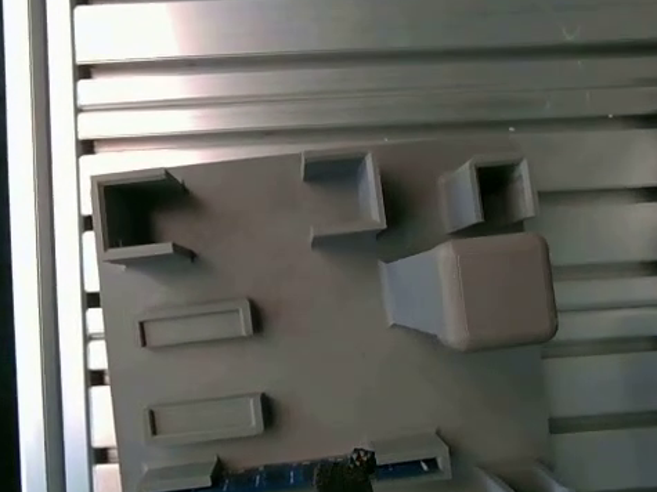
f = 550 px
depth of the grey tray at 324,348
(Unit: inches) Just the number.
10.8

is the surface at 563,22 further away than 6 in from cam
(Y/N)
Y

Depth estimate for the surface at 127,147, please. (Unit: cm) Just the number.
28.4

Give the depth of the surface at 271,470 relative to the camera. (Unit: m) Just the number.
0.261

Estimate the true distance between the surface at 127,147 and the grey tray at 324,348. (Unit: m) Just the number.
0.146

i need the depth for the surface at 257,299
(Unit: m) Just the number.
0.274

